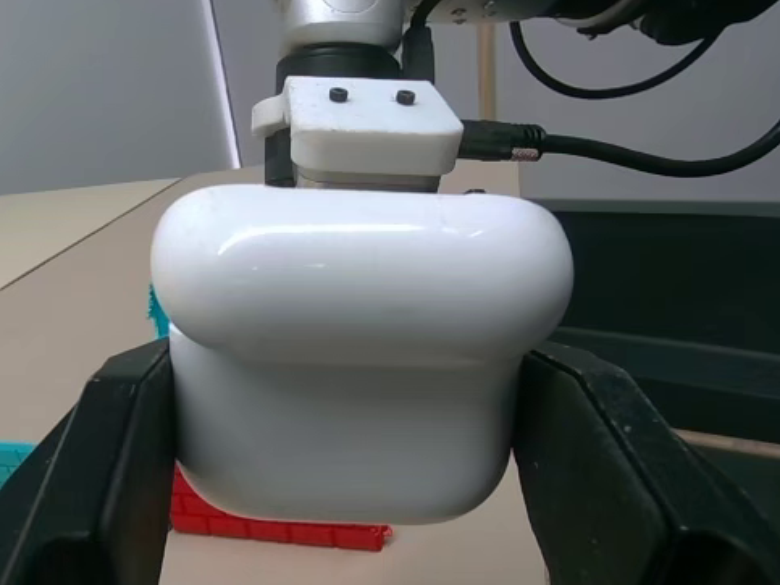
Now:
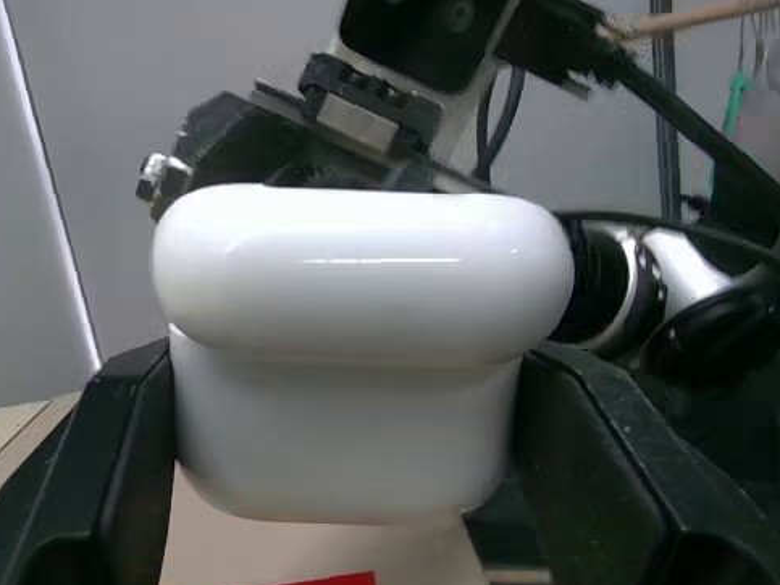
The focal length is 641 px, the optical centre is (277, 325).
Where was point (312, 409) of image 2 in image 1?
moved
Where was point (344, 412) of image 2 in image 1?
moved
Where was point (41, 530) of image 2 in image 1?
on the gripper
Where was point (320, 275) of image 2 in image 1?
moved
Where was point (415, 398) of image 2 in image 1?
moved
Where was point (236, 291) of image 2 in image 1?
moved
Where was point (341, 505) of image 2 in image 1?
moved
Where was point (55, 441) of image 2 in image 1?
on the gripper
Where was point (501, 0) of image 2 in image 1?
out of view
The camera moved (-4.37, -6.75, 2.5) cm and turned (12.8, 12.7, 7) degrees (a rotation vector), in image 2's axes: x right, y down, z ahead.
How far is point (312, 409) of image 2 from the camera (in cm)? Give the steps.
In image 1: it moved, so can't triangulate
Depth ≈ 8.7 cm
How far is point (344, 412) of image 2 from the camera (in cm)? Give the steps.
In image 1: it moved, so can't triangulate
Depth ≈ 8.7 cm
